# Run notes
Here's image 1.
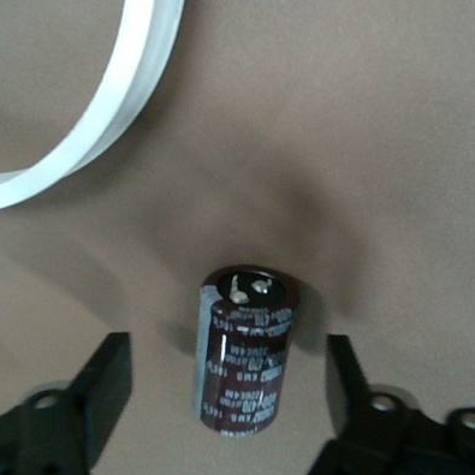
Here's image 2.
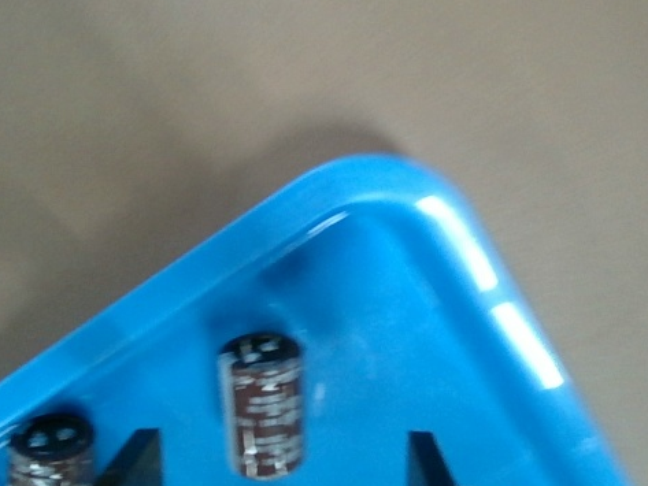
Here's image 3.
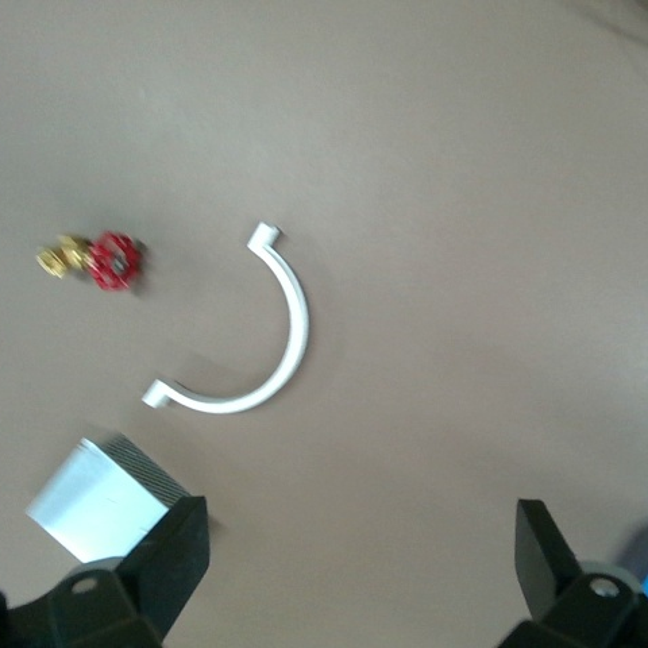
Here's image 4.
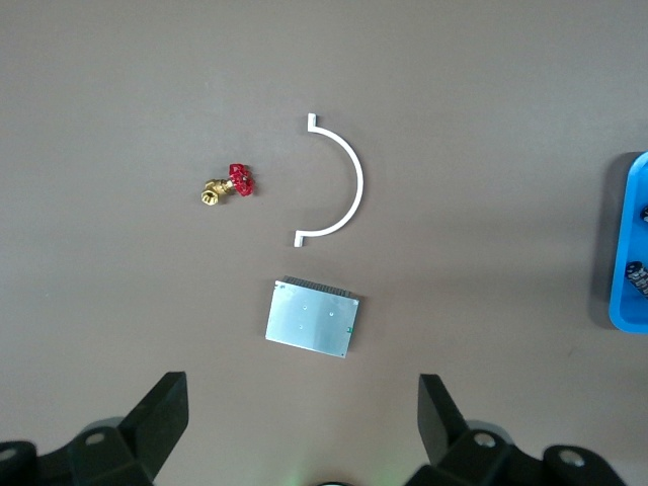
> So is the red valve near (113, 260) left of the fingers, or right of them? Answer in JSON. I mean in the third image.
{"result": "left"}
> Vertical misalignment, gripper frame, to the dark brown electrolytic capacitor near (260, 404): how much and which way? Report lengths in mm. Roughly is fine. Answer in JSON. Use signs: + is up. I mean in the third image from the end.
{"up_mm": 13}
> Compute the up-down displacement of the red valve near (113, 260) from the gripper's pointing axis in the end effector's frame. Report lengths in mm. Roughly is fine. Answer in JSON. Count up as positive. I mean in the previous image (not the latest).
{"up_mm": 96}
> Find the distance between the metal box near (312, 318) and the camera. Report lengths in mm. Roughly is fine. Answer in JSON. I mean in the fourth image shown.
{"result_mm": 605}
